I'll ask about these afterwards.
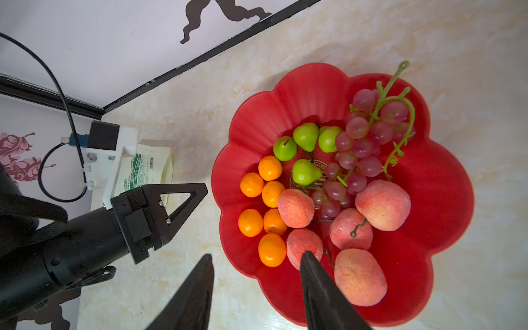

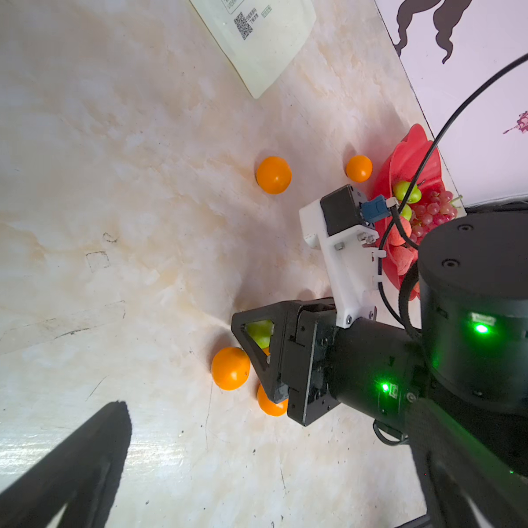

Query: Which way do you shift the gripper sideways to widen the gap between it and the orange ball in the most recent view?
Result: left
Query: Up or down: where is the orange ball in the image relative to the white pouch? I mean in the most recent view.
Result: down
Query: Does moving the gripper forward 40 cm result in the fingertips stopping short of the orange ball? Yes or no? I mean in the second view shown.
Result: no
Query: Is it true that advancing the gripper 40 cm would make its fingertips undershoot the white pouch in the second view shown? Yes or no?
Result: no
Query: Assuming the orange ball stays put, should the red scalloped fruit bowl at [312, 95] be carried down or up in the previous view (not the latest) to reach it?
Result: down
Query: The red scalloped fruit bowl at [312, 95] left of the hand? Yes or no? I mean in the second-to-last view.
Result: no
